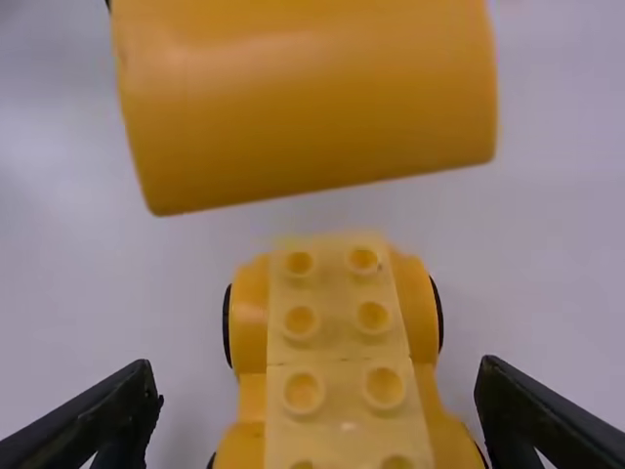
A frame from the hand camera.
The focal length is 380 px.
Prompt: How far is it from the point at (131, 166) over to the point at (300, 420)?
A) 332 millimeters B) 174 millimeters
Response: B

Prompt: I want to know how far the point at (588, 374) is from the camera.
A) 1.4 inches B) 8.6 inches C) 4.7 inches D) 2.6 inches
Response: C

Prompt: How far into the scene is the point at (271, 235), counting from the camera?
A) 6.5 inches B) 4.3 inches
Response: A

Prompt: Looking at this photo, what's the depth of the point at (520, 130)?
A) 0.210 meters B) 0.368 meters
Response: A

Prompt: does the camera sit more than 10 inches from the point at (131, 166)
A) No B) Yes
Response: A

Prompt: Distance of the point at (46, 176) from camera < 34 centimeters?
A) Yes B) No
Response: A

